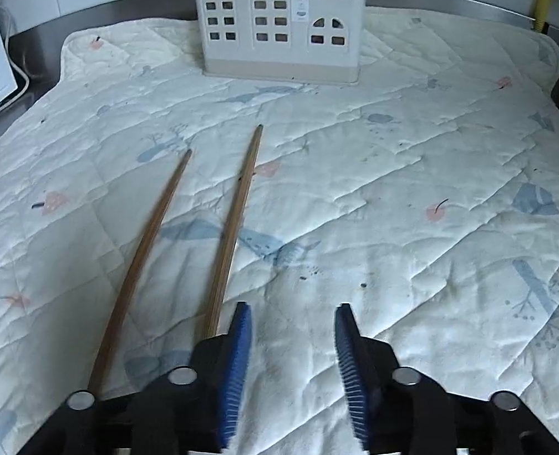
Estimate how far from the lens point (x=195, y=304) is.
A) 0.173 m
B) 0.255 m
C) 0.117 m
A
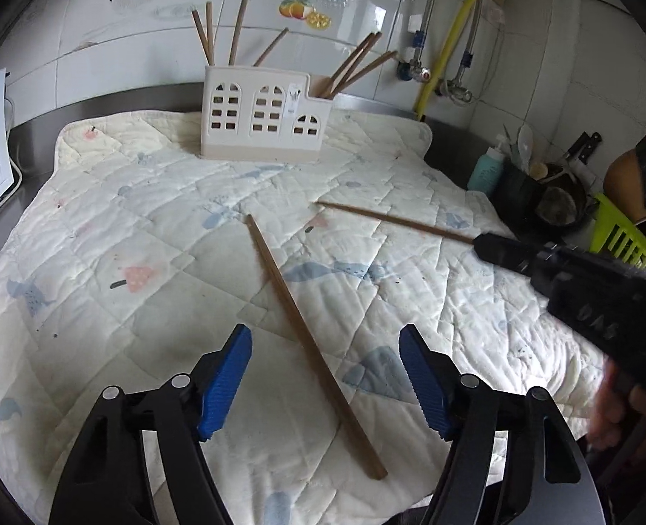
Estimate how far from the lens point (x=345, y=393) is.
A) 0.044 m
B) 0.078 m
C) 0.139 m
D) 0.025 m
C
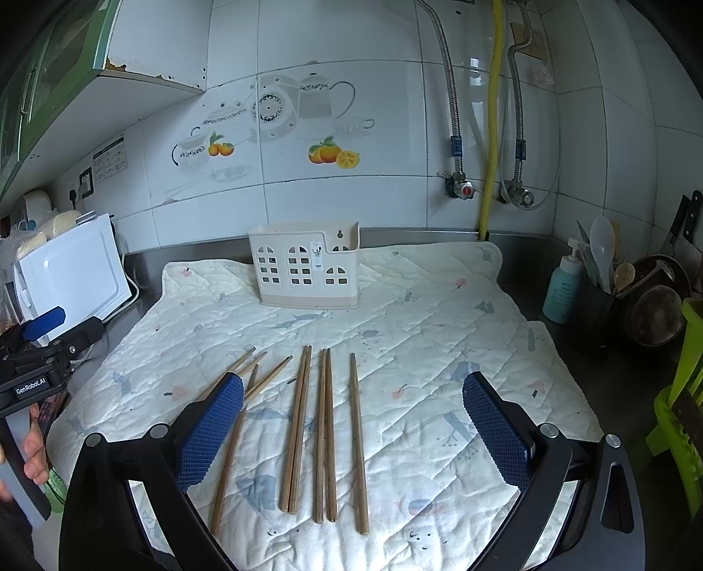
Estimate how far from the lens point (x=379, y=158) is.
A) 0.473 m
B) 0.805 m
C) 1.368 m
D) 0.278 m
A
